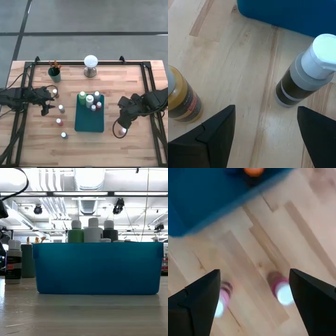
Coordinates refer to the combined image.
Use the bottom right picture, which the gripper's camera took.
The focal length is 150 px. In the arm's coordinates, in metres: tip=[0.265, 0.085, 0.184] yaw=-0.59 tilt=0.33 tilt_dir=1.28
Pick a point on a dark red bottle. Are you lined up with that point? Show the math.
Dark red bottle: at (282, 291)
Where the gripper would land: (259, 255)
Offset right in the image ≈ 0.033 m
Offset up in the image ≈ -0.042 m
Image right, in the arm's axes = (cos(yaw), sin(yaw)) = (cos(-0.59), sin(-0.59)) = (0.831, -0.556)
Image up, in the arm's axes = (-sin(yaw), cos(yaw)) = (0.556, 0.831)
Move = offset right × image right + offset up × image up = 0.033 × (0.831, -0.556) + (-0.042) × (0.556, 0.831) = (0.004, -0.053) m
Target = tip + move = (0.265, 0.085) + (0.004, -0.053) = (0.269, 0.032) m
Length of the move = √(0.004² + (-0.053)²) = 0.053 m
Lined up (within 0.02 m)? 0.053 ≥ 0.02, so no
